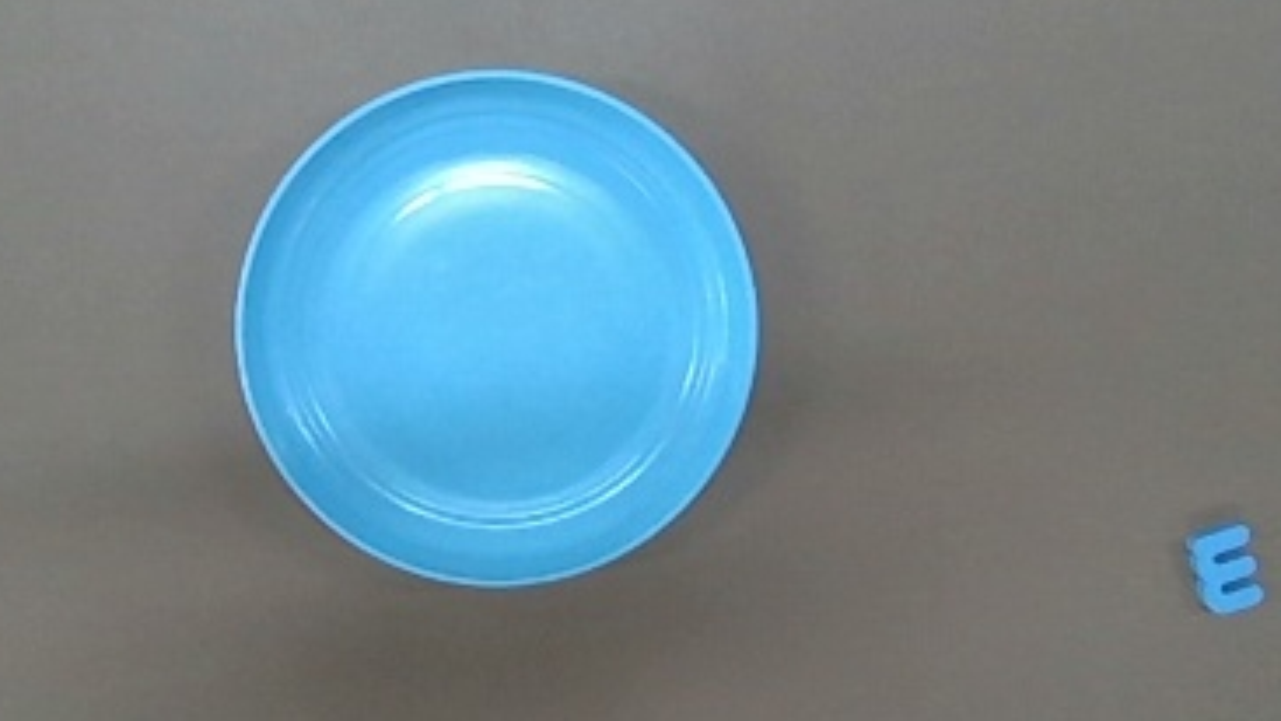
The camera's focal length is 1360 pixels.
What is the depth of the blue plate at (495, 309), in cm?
52.1
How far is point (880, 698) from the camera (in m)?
0.57
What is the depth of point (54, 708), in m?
0.56
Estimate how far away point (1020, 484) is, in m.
0.56
